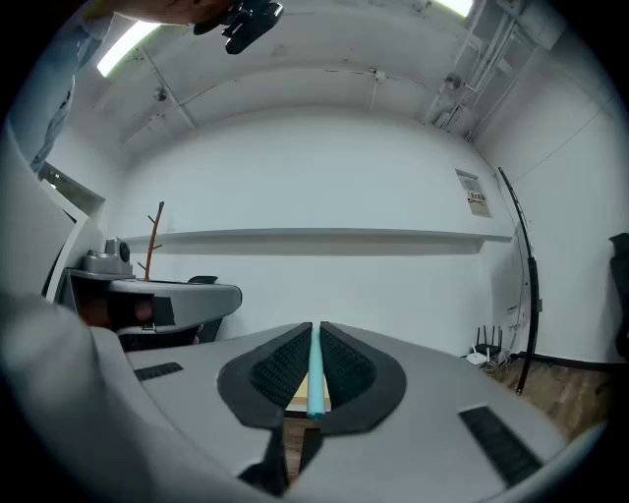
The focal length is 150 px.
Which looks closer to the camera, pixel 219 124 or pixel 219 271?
pixel 219 271

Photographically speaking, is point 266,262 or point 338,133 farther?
point 338,133

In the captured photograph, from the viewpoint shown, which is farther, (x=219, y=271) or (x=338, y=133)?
(x=338, y=133)

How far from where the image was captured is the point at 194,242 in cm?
114.4

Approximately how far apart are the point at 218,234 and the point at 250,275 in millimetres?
432

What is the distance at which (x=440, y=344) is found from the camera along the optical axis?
36.03 inches

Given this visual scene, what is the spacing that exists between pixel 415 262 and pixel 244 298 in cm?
138.9

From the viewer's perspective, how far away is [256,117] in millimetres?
1314

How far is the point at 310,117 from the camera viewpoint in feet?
4.208

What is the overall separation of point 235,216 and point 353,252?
930 millimetres

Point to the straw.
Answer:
(317, 374)

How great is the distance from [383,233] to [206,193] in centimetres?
151.1

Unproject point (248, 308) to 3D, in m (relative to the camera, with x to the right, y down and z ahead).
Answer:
(-0.508, 0.446, 1.016)

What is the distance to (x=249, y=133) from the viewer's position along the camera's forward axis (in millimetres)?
1239

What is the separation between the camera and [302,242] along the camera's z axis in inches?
44.63

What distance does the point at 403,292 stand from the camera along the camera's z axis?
3.393 feet

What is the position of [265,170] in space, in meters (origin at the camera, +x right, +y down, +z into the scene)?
(-0.411, -0.655, 1.105)

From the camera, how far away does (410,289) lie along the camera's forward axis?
40.85 inches
